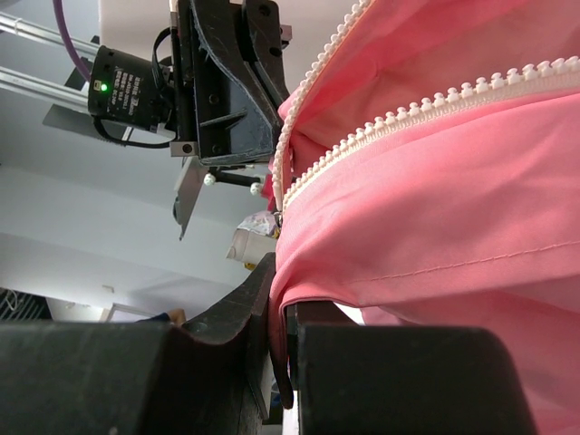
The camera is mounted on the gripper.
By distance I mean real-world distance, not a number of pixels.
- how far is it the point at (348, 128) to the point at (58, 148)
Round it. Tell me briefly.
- Around 2.9 metres, point to point.
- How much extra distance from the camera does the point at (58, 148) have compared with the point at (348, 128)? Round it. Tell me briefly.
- 2.3 metres behind.
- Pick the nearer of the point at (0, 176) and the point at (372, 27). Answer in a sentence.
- The point at (372, 27) is nearer.
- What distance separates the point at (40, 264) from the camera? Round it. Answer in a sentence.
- It's about 2.7 metres away.
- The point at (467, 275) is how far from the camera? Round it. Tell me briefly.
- Close to 0.1 metres.
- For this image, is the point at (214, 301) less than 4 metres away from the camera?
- yes
